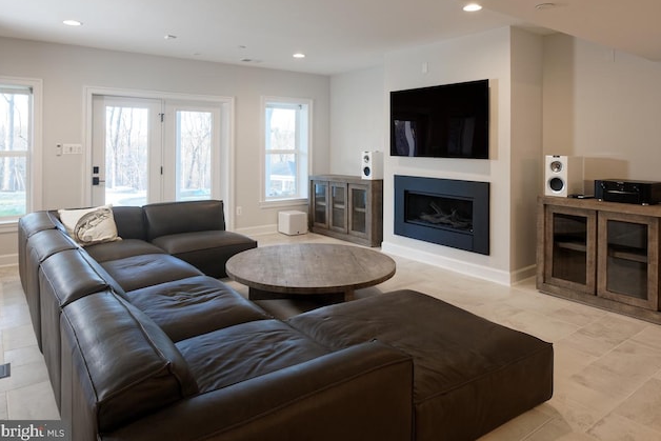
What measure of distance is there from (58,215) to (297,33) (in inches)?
112

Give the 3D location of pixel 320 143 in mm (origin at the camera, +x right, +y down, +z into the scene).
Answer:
(-160, -1229, 7459)

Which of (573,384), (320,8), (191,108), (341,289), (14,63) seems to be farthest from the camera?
(191,108)

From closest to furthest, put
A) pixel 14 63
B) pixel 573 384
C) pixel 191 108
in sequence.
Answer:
pixel 573 384
pixel 14 63
pixel 191 108

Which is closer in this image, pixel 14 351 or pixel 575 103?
pixel 14 351

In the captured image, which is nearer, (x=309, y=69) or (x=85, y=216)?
(x=85, y=216)

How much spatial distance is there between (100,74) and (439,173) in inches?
162

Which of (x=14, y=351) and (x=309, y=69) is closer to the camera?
(x=14, y=351)

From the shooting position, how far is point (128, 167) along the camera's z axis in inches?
236

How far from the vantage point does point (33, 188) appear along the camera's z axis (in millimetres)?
5249

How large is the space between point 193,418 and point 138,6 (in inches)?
148

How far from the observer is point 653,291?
136 inches

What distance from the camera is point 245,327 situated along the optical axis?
220cm

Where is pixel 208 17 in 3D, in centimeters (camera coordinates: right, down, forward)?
(-109, -182, 417)

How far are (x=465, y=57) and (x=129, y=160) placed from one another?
4.23 metres

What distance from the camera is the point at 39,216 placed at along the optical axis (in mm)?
3765

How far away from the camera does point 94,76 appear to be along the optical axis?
5.48 m

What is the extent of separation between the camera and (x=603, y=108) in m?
4.26

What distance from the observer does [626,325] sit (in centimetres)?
342

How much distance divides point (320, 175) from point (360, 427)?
597cm

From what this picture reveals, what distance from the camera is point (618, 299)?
12.0 ft

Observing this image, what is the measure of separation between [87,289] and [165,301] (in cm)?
85

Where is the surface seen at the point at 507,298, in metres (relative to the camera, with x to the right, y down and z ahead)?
(1.56, 0.69, 4.11)
